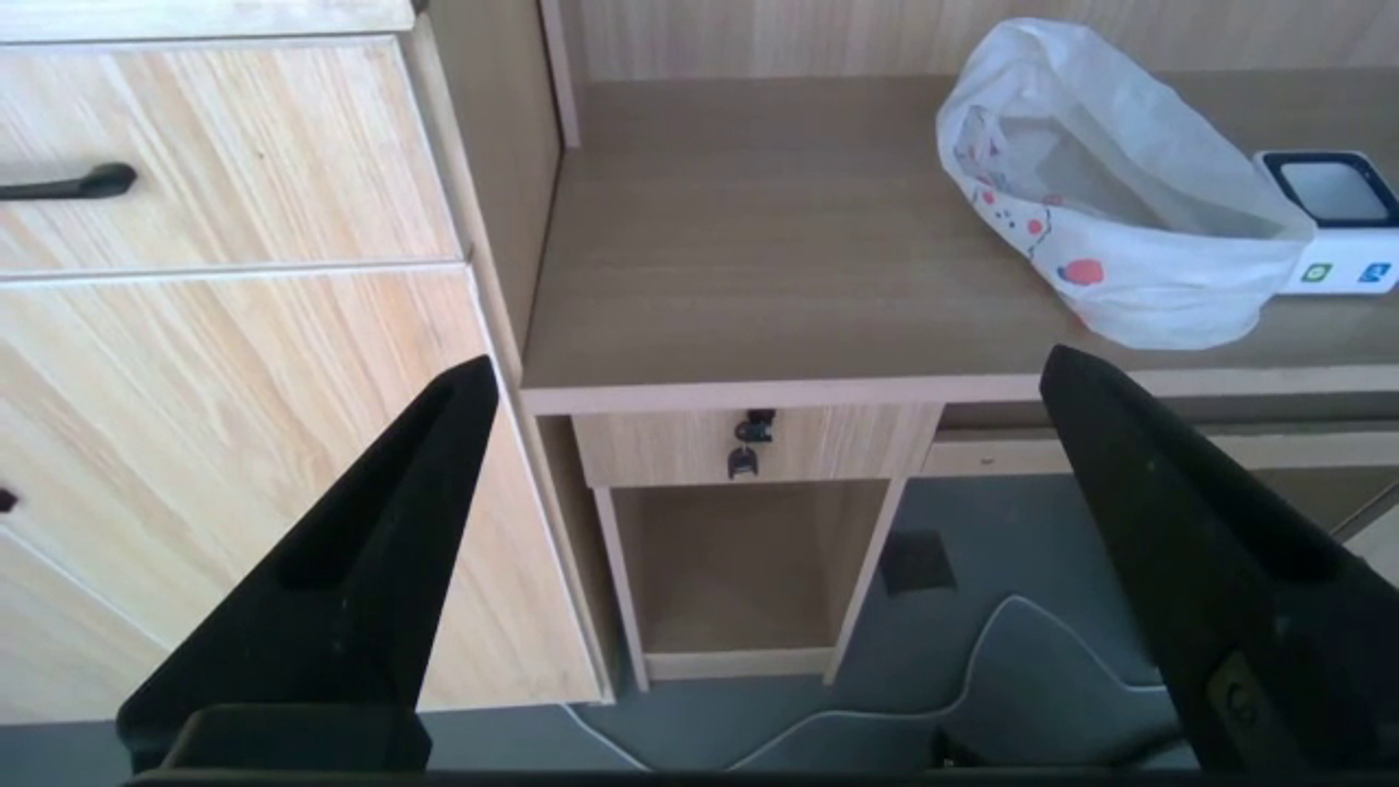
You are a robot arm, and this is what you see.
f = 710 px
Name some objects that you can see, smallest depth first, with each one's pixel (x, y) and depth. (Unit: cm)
1. white plastic bag: [1157, 232], 48.8 cm
2. light wooden cabinet: [158, 436], 52.2 cm
3. white electronic device: [1354, 250], 54.7 cm

